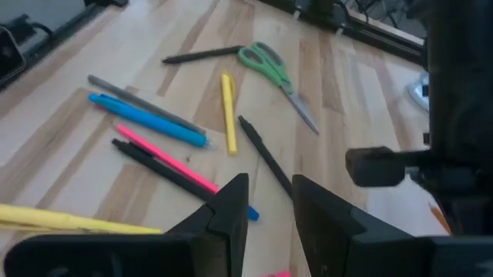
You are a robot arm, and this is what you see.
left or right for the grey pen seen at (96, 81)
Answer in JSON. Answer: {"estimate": "left"}
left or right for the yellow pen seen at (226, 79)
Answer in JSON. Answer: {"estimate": "left"}
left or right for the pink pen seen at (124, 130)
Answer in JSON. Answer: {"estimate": "left"}
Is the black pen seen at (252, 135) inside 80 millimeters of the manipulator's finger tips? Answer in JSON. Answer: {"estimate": false}
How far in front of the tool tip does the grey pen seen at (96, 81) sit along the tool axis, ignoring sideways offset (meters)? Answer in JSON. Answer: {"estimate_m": 0.197}
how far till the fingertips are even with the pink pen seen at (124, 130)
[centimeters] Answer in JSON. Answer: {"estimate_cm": 15.1}
